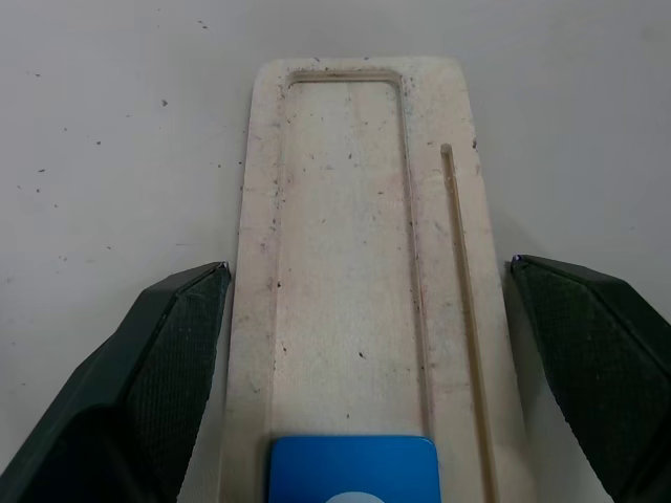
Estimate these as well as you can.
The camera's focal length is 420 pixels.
Input: Camera-to-tray at (x=347, y=231) range?
Output: 10cm
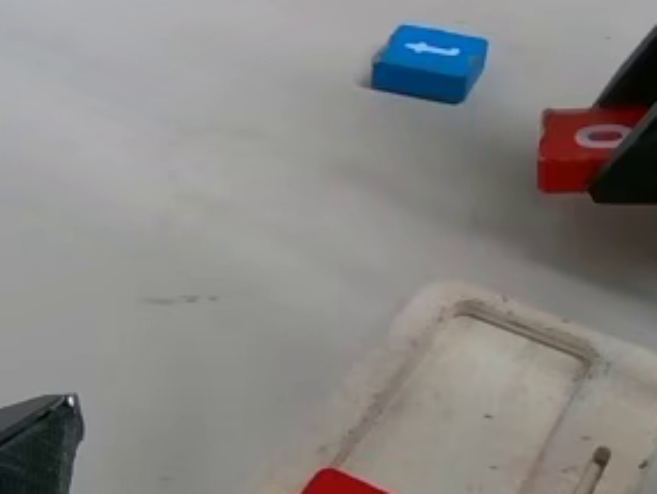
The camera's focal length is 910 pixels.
Input: Camera-to-red tile at (x=579, y=148) range?
Output: 22cm
